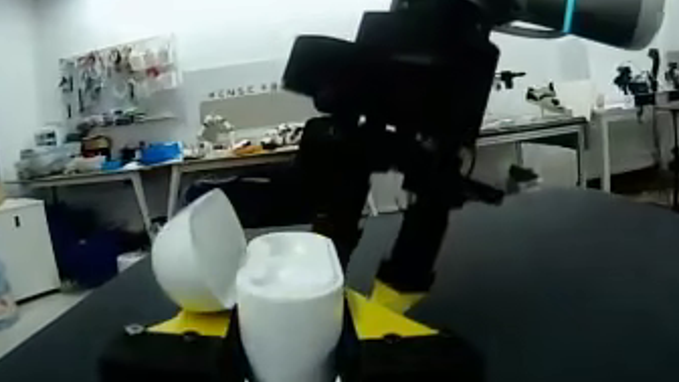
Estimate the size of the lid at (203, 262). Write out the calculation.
True size ~ 2.7 cm
Edges: (178, 211), (228, 311)
Apparent size = sqrt((228 - 178)**2 + (311 - 211)**2) = 112 px
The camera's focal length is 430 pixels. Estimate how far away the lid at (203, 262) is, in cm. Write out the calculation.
Distance = focal length * true size / apparent size = 430 * 2.7 / 112 = 10.4 cm
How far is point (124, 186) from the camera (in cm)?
304.2
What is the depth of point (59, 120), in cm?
336.0
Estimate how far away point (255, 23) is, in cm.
319.6
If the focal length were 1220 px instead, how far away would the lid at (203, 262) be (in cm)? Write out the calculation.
Distance = focal length * true size / apparent size = 1220 * 2.7 / 112 = 29.4 cm
